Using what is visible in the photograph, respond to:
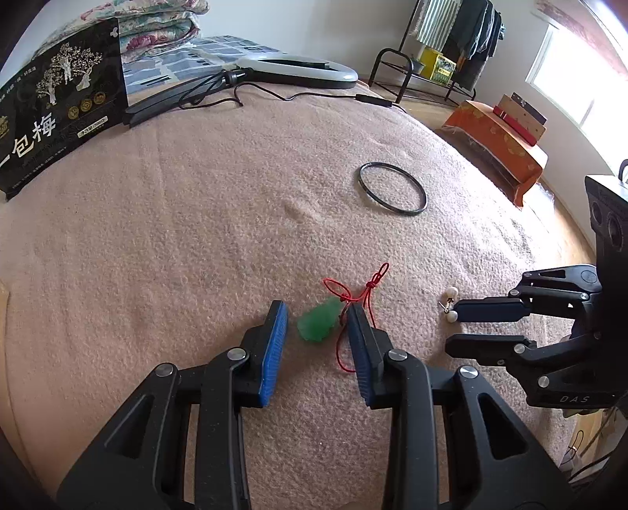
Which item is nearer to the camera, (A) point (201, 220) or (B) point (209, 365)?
(B) point (209, 365)

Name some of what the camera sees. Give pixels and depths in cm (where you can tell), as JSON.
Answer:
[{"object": "green pendant", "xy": [318, 323], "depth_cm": 12.3}, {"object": "pearl earrings", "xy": [451, 317], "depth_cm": 14.0}, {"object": "red cord", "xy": [369, 288]}, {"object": "ring light", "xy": [298, 70]}, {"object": "black printed bag", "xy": [59, 114]}, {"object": "dark bangle", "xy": [361, 181]}]

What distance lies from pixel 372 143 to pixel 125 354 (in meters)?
0.295

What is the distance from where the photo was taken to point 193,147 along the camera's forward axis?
194 millimetres

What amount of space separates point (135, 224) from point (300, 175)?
0.135 m

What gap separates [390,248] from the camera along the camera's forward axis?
0.546 ft

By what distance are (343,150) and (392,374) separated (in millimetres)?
214

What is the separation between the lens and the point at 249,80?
1.083 ft

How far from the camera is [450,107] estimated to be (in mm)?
1988

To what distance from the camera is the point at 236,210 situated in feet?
0.521

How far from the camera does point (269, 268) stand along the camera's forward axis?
139mm

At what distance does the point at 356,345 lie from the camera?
0.091 metres

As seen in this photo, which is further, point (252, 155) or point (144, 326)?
point (252, 155)

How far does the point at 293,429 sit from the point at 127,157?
25.9 cm

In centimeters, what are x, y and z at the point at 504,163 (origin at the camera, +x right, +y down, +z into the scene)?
(116.9, -51.6, 108.9)

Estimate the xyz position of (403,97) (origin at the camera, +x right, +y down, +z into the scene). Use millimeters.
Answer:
(724, -1218, 1606)

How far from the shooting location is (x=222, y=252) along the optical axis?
0.138 metres

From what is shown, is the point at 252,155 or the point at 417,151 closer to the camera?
the point at 252,155
